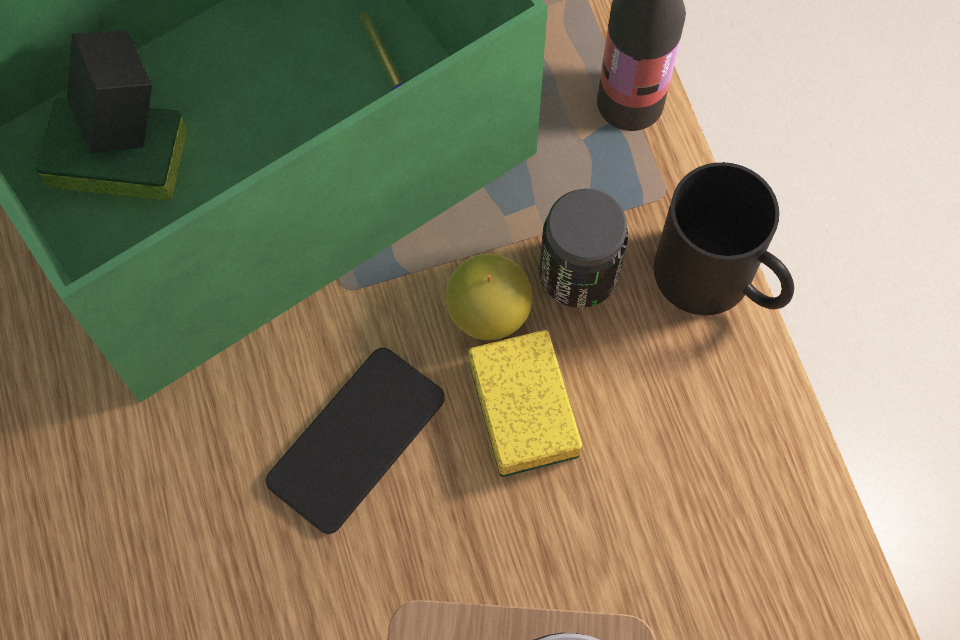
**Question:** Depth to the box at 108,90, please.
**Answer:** The box at 108,90 sits about 1077 millimetres away.

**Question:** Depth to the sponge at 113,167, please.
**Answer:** The sponge at 113,167 sits about 1137 millimetres away.

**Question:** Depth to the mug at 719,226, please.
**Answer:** The mug at 719,226 sits about 1145 millimetres away.

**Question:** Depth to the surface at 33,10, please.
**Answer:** The surface at 33,10 sits about 1098 millimetres away.

